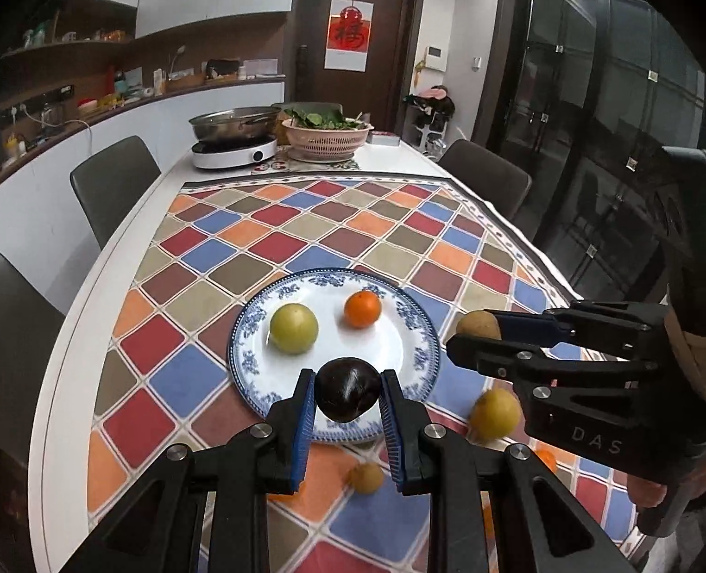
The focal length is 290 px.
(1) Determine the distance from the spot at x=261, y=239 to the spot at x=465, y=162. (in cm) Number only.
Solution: 72.1
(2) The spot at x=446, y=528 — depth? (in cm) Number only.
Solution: 4.0
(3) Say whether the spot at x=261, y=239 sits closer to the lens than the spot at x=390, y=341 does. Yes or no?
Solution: No
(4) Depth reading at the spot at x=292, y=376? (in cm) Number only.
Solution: 25.8
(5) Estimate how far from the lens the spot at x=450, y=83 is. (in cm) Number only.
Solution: 173.8
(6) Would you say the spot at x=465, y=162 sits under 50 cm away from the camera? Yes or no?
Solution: No
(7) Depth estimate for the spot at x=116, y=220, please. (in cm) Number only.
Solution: 57.7
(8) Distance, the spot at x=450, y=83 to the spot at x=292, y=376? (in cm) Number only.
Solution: 240.5
